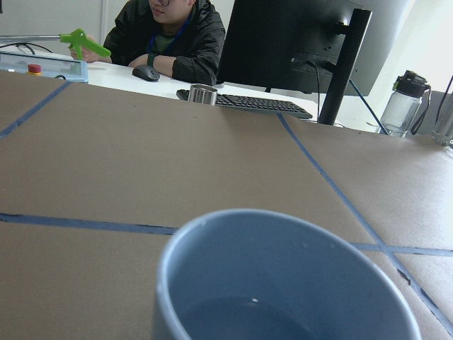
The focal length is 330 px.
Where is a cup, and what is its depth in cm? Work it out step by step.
Position in the image: (200, 93)
Edges: (189, 91), (216, 96)
Apparent size = √((216 - 189)² + (96 - 91)²) = 27 px
Actual size ≈ 5.8 cm
Distance = focal length · actual size / apparent size = 330 · 5.8 / 27 = 70.9 cm
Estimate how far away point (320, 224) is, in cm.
34.0
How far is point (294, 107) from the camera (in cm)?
116.8
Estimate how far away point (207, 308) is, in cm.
21.1
